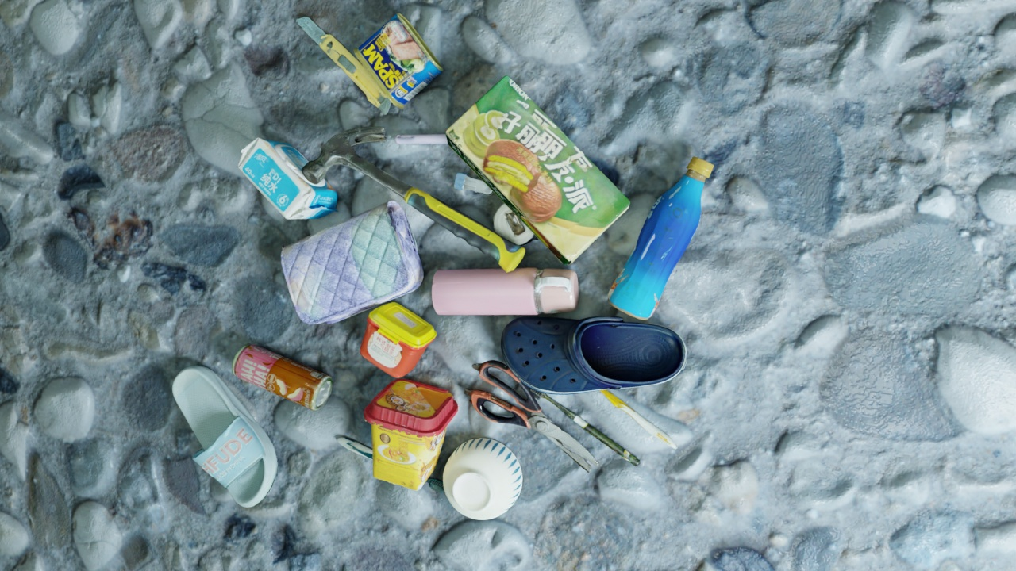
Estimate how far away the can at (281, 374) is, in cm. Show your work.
Opposite edges: (234, 356), (329, 396)
Physical size across the line of sight ~ 15.7 cm
Size in pixels = sqrt((329 - 234)**2 + (396 - 356)**2) = 103 px
Focal length ~ 730 px
Distance = focal length * physical size / size in pixels = 730 * 15.7 / 103 = 111.3 cm
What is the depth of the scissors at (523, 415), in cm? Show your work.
Opposite edges: (480, 363), (589, 472)
Physical size across the line of sight ~ 22.1 cm
Size in pixels = sqrt((589 - 480)**2 + (472 - 363)**2) = 154 px
Distance = focal length * physical size / size in pixels = 730 * 22.1 / 154 = 104.8 cm
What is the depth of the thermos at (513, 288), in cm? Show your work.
Opposite edges: (431, 291), (578, 291)
Physical size across the line of sight ~ 20.2 cm
Size in pixels = 578 - 431 = 147 px
Distance = focal length * physical size / size in pixels = 730 * 20.2 / 147 = 100.3 cm
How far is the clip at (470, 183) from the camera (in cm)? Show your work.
Opposite edges: (453, 184), (492, 190)
Physical size across the line of sight ~ 5.5 cm
Size in pixels = sqrt((492 - 453)**2 + (190 - 184)**2) = 39 px
Distance = focal length * physical size / size in pixels = 730 * 5.5 / 39 = 102.9 cm
